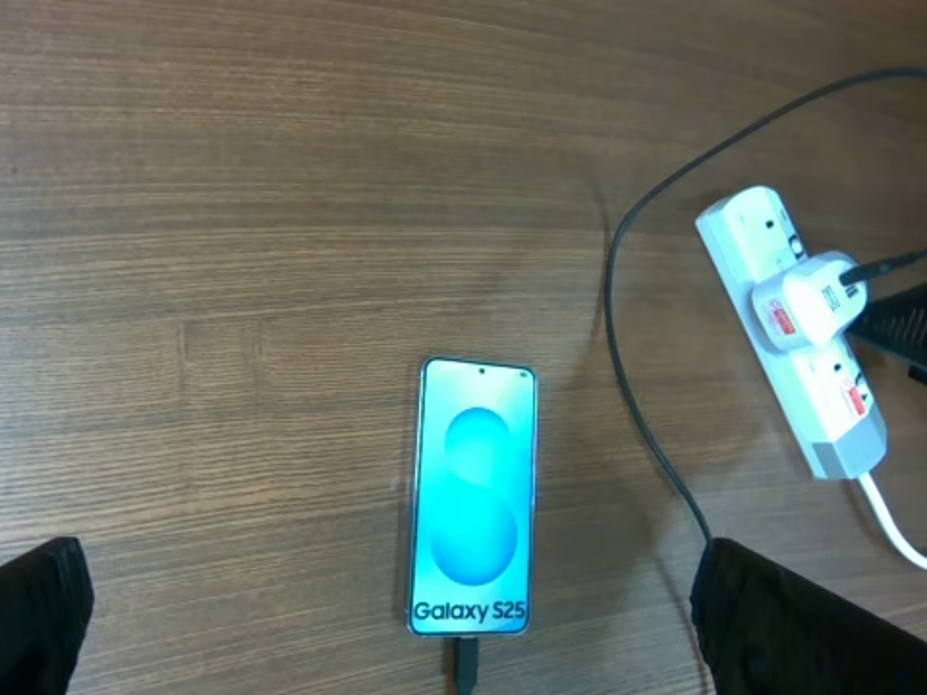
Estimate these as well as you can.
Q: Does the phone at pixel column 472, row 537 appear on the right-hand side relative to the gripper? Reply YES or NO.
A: YES
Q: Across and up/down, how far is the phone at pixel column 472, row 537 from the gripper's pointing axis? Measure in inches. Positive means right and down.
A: 1.5, 6.6
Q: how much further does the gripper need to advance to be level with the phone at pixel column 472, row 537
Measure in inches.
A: 7.4
